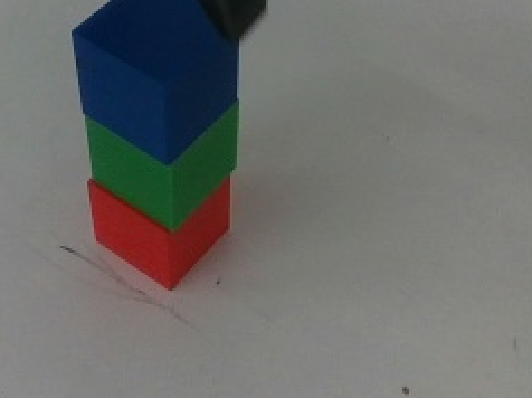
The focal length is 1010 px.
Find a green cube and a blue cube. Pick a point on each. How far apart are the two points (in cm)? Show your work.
Green cube: pixel (164, 188), depth: about 42.9 cm
Blue cube: pixel (157, 63), depth: about 38.4 cm
Offset in the image plane: about 5.1 cm
Depth offset = 42.9 - 38.4 = 4.5 cm
Distance = sqrt(offset in the image plane^2 + depth offset^2) = sqrt(5.1^2 + 4.5^2) = 6.8 cm
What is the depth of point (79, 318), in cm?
49.3
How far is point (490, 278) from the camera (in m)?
0.51
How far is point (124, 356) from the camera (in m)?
0.48
